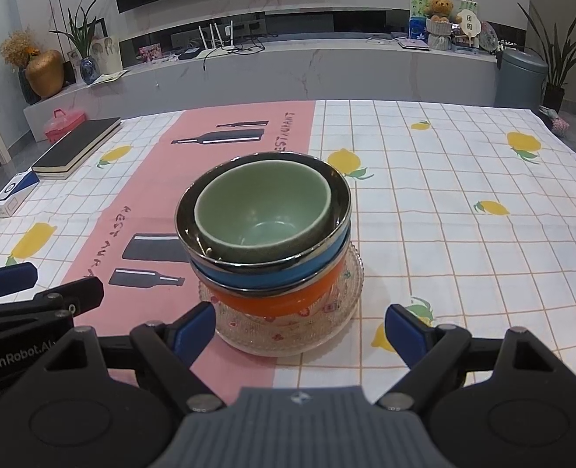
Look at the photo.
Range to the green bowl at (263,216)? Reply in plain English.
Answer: I'd say 26.8 cm.
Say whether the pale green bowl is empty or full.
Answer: It is empty.
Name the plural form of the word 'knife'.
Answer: The plural of 'knife' is 'knives'.
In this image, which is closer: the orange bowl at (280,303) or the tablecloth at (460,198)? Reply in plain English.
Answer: Should be the orange bowl.
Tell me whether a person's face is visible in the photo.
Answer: No, it isn't.
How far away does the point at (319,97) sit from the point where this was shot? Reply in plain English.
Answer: 157.0 cm, roughly.
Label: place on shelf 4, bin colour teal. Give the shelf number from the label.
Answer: The label says shelf 4.
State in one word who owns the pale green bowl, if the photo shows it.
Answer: Unknown
